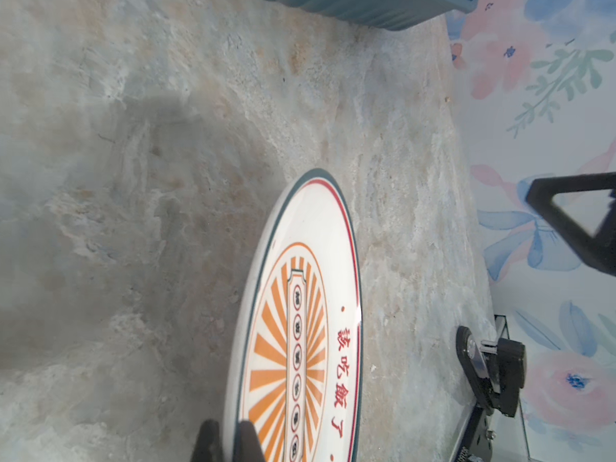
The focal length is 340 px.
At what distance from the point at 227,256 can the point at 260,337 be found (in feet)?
0.214

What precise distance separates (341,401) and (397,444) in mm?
142

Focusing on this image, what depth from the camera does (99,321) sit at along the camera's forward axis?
0.413 ft

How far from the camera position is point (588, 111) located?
550 millimetres

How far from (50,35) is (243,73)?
4.24 inches

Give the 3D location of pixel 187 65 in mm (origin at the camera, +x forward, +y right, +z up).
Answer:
(173, -64, 81)

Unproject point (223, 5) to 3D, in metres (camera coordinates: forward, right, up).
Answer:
(0.198, -0.050, 0.123)

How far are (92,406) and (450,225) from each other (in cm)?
45.4

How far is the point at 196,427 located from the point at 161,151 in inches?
5.08

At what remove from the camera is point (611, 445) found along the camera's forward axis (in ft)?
2.182

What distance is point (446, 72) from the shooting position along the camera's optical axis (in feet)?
1.718

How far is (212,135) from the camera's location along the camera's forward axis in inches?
7.20

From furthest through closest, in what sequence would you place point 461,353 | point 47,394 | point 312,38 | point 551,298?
point 551,298 → point 461,353 → point 312,38 → point 47,394

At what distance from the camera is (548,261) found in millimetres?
626

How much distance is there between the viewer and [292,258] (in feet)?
0.532

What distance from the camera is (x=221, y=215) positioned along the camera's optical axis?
7.27 inches

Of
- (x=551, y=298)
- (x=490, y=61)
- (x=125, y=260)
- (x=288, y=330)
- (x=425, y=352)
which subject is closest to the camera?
(x=125, y=260)

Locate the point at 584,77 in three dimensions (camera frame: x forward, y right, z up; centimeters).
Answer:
(54.2, 34.4, 18.4)

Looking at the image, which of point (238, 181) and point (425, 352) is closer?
point (238, 181)

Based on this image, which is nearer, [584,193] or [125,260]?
[125,260]

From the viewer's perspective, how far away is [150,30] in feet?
0.514

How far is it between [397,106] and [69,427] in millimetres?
375

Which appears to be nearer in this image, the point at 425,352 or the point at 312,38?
the point at 312,38
